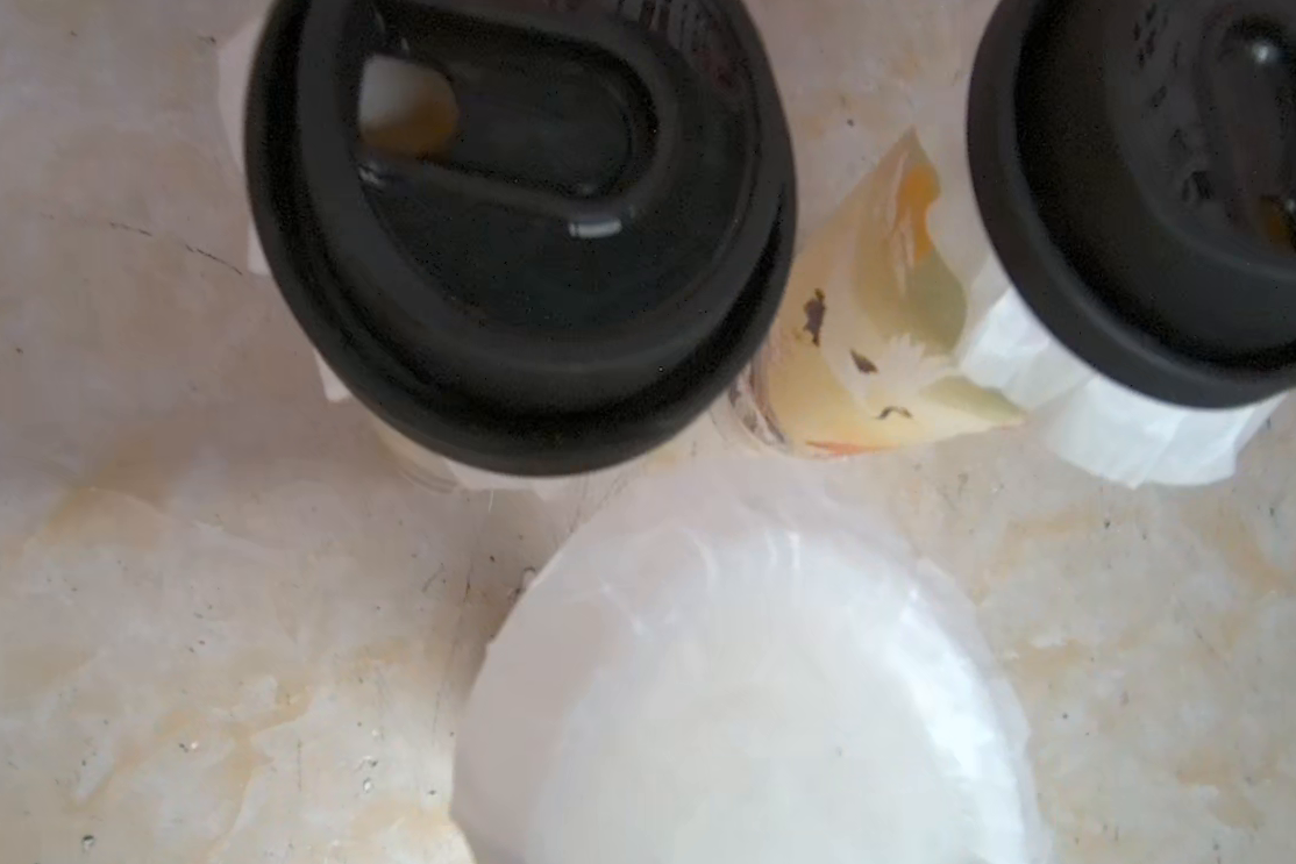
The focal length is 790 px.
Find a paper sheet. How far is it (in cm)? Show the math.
Position in the image: (750, 792)
Endpoints: (467, 839), (1042, 839)
Span in pixels = 1042 - 467 = 575 px
True span ≈ 7.4 cm
Depth = focal length · true span / span in pixels = 790 · 7.4 / 575 = 10.2 cm
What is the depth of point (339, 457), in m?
0.284
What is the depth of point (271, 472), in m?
0.279
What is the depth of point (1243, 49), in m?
0.134
